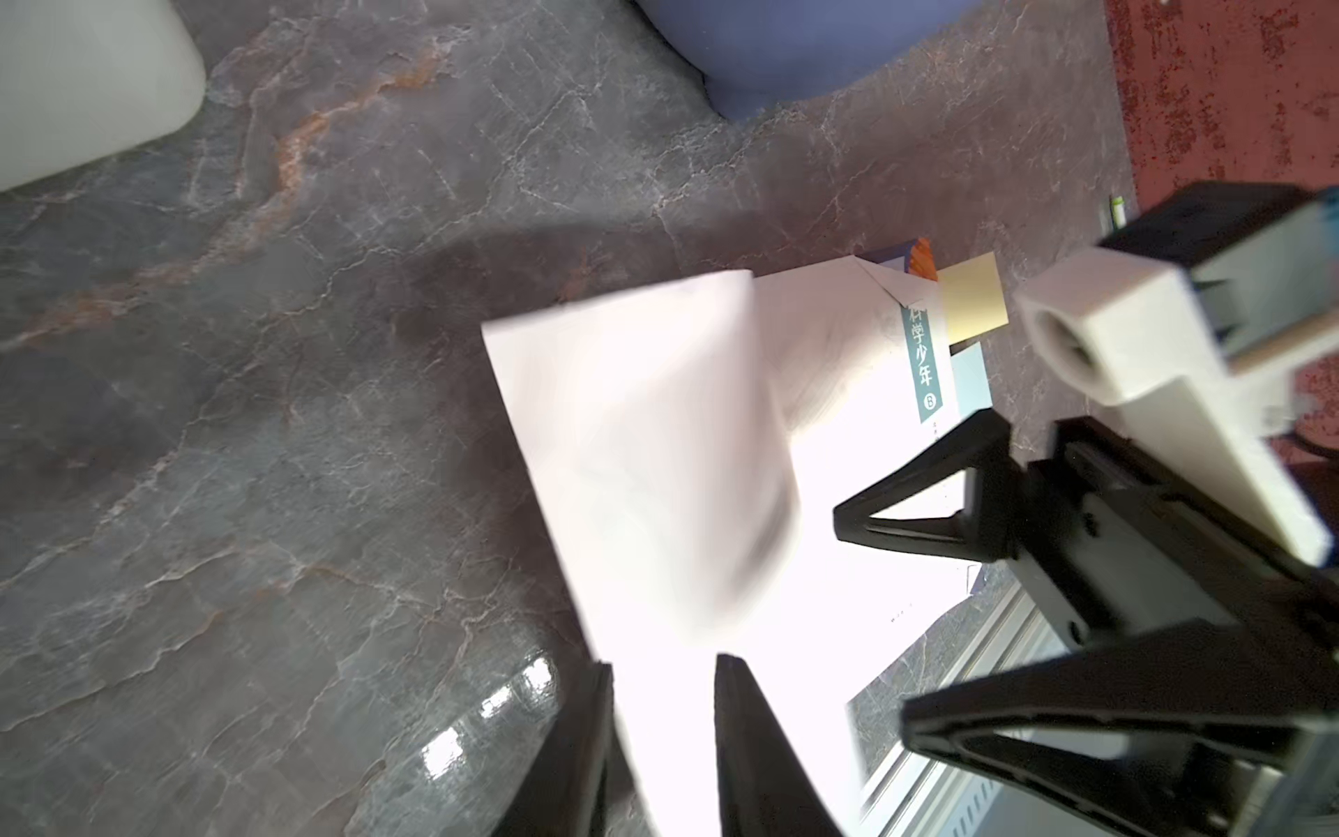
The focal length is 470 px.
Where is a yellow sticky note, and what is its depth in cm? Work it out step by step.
Position in the image: (969, 283)
Endpoints: (963, 262), (980, 333)
Size in pixels = √((980 - 963)² + (333 - 262)²) = 73 px
Actual size ≈ 5.2 cm
Distance = focal length × actual size / size in pixels = 470 × 5.2 / 73 = 33.5 cm
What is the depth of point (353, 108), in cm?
18.4
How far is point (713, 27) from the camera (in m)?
0.22
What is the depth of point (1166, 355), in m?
0.12
